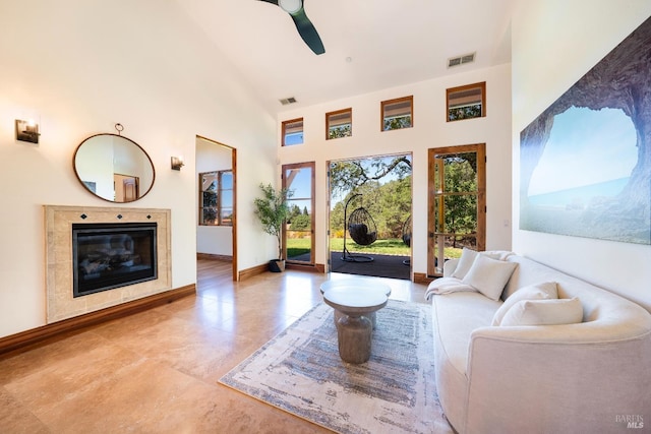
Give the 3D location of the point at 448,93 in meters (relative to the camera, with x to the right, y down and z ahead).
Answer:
(2.18, -2.20, 4.35)

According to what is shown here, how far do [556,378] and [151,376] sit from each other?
2.59 metres

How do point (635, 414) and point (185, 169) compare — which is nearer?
point (635, 414)

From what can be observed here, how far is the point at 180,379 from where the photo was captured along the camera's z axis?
1.88 m

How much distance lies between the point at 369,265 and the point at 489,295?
3890 millimetres

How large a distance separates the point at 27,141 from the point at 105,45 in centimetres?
146

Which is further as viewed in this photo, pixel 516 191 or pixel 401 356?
pixel 516 191

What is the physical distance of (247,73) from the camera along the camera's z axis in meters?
4.79

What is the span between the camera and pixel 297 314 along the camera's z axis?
309 centimetres

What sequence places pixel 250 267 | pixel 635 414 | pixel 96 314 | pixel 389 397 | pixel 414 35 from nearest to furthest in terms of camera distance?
pixel 635 414, pixel 389 397, pixel 96 314, pixel 414 35, pixel 250 267

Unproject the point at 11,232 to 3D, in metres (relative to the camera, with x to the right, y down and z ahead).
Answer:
(-2.92, 0.14, 2.29)

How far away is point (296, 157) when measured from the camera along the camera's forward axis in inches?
223

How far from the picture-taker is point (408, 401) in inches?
64.1

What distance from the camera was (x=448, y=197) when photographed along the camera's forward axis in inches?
172

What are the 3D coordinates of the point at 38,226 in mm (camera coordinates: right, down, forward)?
(-2870, 91, 2449)

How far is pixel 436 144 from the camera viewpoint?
4.40 metres

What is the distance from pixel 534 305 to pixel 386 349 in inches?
52.3

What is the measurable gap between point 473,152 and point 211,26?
15.8ft

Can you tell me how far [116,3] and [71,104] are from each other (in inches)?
57.1

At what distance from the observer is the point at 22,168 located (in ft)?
7.72

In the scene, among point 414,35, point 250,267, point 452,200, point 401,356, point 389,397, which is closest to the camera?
point 389,397

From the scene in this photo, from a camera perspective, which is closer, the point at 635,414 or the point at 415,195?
the point at 635,414

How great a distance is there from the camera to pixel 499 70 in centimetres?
399
